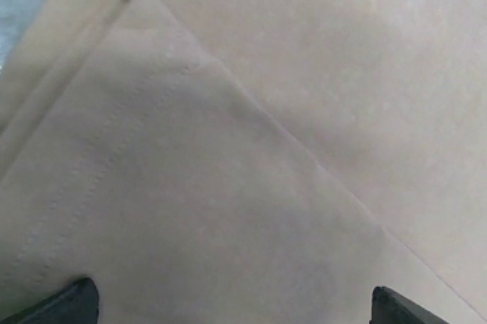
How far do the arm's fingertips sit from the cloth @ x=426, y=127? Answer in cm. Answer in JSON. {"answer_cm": 10.2}
